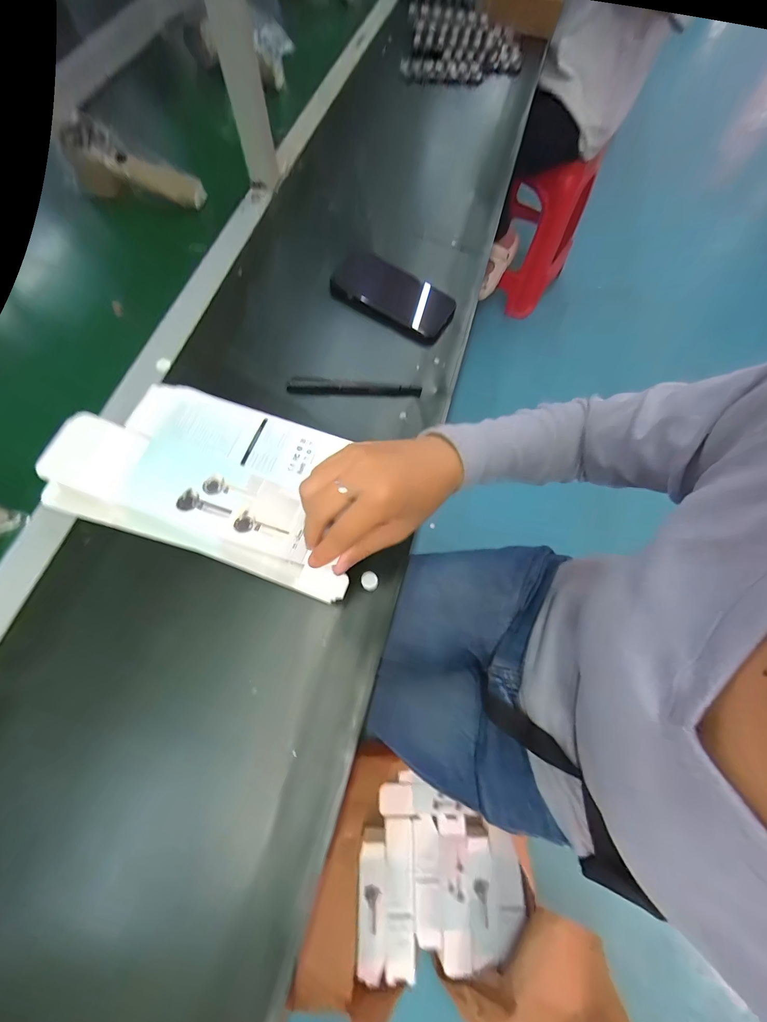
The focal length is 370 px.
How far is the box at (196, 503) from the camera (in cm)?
31.2
